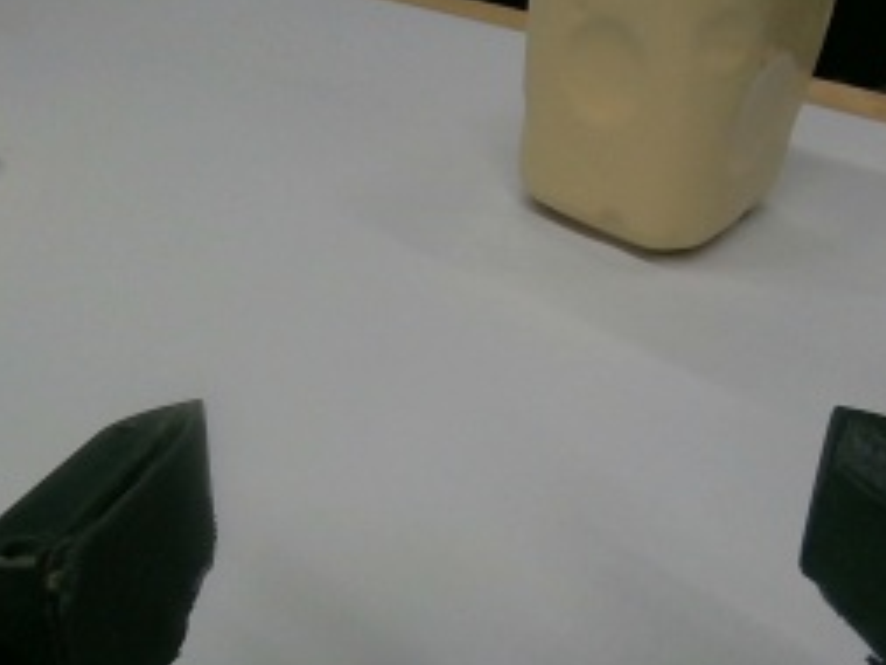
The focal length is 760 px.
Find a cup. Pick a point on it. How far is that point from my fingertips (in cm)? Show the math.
Where the fingertips would meet: pixel (493, 456), depth ≈ 11.2 cm
Cup: pixel (670, 103), depth ≈ 23.5 cm
Forward = object depth - fingertip depth = 23.5 - 11.2 = 12.3 cm
Right of the fingertips ≈ 6.5 cm
Down from the fingertips ≈ -10.2 cm
Total distance = √(forward² + right² + down²) = √(12.3² + 6.5² + (-10.2)²) = 17.3 cm
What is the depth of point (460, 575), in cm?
18.0
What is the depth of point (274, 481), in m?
0.203
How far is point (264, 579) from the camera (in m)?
0.180
